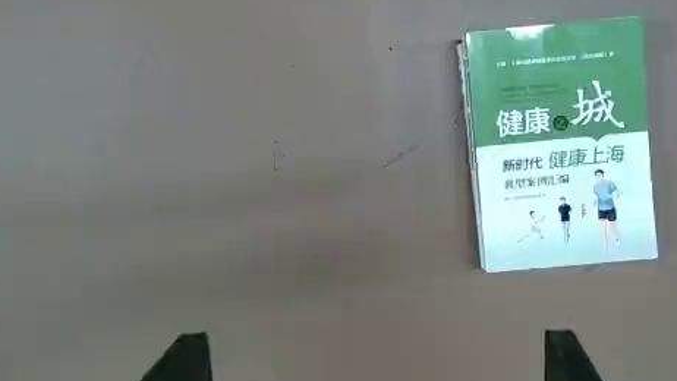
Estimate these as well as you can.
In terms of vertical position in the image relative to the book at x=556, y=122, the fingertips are further down.
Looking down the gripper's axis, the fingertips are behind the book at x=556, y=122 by 0.406 metres.
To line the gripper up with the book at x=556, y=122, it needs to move 0.146 metres right.
